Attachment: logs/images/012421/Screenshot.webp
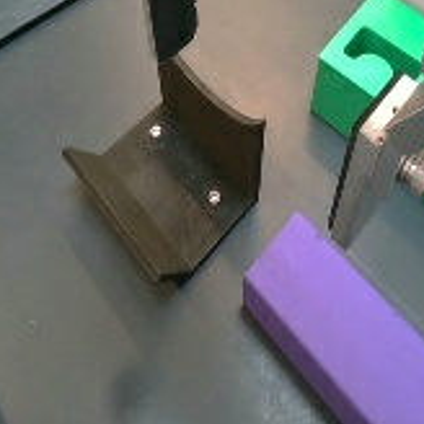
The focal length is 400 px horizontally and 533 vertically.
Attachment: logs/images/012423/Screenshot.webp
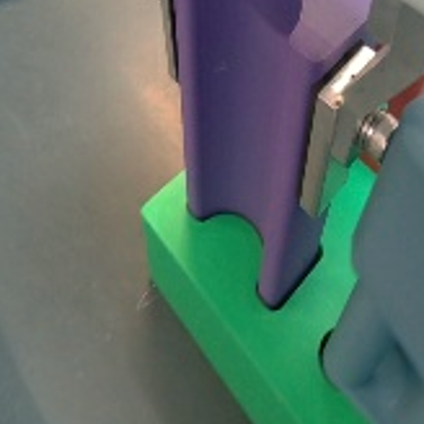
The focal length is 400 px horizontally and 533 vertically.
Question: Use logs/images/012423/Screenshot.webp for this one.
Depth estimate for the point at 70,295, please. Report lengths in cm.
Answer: about 23.4 centimeters

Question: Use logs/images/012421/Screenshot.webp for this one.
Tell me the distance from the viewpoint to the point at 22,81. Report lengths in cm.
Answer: about 40.9 centimeters

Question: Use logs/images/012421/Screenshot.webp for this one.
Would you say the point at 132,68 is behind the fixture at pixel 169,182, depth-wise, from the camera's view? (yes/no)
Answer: yes

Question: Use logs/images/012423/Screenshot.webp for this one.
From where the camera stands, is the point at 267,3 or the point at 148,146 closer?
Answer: the point at 267,3

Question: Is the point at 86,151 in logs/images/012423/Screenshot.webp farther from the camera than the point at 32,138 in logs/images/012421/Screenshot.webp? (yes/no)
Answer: no

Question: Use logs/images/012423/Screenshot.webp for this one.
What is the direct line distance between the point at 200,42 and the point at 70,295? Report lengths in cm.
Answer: about 14.1 centimeters

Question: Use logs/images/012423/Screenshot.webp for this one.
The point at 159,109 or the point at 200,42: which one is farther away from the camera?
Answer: the point at 159,109

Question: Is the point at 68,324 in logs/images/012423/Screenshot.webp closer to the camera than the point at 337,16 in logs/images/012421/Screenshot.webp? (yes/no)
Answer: yes

